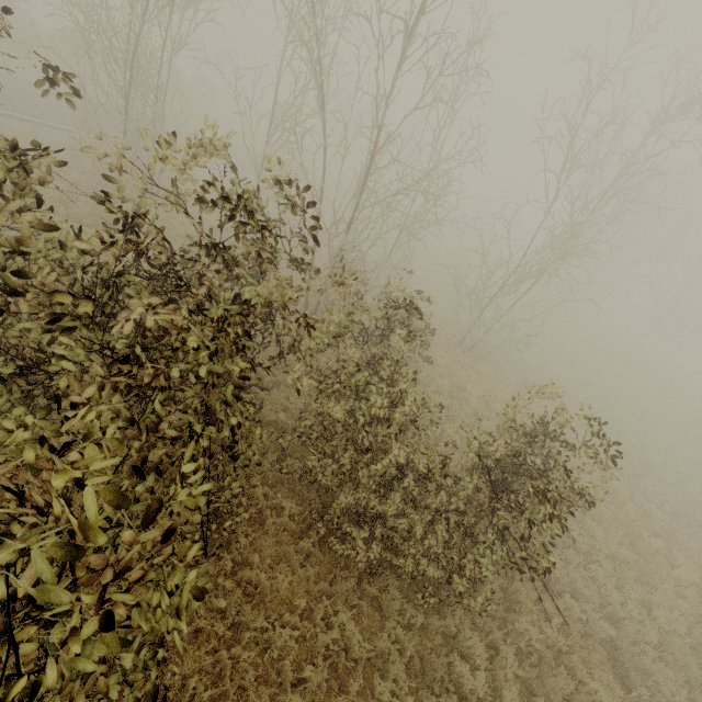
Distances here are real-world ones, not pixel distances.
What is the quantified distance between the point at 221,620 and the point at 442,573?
3.86m

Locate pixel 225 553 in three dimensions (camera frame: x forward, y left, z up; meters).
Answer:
(6.31, 2.26, -3.64)

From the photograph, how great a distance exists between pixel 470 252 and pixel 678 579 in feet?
85.6

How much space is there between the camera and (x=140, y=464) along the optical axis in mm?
2602

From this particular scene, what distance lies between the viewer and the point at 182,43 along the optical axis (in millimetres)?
13141

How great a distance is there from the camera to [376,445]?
19.9ft

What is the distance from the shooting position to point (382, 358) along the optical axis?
628cm

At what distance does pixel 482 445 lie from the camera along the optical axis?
20.8 ft

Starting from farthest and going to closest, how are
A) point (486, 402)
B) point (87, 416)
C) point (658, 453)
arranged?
point (658, 453), point (486, 402), point (87, 416)

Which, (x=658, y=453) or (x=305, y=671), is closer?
(x=305, y=671)

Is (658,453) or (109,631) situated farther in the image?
(658,453)

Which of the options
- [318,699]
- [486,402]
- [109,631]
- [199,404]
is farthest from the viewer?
[486,402]

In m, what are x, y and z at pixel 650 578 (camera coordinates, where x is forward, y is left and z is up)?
(9.83, -8.40, -6.37)

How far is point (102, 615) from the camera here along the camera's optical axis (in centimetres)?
124

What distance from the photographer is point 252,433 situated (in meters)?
4.23

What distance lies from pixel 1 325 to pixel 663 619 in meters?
14.6

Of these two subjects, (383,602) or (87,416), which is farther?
(383,602)

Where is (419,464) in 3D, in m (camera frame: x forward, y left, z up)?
(5.63, -1.10, -1.82)

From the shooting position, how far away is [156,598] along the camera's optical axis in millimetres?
2197

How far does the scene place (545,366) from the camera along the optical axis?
1908 cm

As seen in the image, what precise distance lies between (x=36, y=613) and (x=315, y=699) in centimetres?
537
